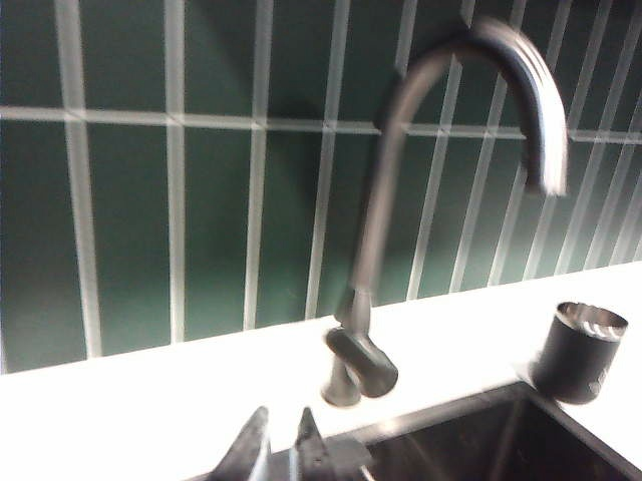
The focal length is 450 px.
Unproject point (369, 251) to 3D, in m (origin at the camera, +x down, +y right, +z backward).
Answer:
(0.009, 0.040, -0.452)

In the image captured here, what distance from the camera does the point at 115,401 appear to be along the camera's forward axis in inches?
18.31

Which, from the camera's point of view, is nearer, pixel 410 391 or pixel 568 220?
pixel 410 391

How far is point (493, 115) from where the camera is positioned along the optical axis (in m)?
0.581

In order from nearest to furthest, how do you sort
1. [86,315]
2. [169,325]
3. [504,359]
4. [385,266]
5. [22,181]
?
[22,181] → [86,315] → [169,325] → [385,266] → [504,359]

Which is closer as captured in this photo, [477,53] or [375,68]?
[477,53]

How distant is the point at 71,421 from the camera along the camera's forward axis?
0.444 metres

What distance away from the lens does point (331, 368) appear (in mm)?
501

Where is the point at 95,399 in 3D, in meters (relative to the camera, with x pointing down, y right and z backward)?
(0.157, -0.232, -0.454)

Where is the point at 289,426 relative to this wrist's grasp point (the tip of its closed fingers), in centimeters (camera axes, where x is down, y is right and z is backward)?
(15.3, -3.2, -37.7)

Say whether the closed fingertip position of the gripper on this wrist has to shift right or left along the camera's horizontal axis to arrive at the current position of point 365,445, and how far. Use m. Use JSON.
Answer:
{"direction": "right", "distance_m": 0.045}

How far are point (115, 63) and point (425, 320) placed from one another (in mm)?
488

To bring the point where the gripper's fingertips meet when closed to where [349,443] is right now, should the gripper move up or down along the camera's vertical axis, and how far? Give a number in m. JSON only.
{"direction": "down", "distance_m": 0.161}

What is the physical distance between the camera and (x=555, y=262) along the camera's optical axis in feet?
2.502

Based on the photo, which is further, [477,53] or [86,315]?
[86,315]

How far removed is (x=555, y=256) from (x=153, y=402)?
2.095 feet

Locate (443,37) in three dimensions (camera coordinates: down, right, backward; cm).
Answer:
(-14.3, 8.0, -32.1)

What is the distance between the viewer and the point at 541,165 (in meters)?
0.250

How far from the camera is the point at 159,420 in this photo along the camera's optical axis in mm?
459

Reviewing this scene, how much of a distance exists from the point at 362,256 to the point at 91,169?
256 mm

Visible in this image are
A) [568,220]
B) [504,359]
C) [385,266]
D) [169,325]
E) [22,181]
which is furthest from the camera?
[568,220]

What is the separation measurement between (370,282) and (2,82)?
35.3 cm

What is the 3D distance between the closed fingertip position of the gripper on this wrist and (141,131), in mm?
365

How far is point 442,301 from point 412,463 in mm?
234

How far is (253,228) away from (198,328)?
0.123m

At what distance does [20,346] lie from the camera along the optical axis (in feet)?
1.356

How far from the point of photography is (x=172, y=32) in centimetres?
38.0
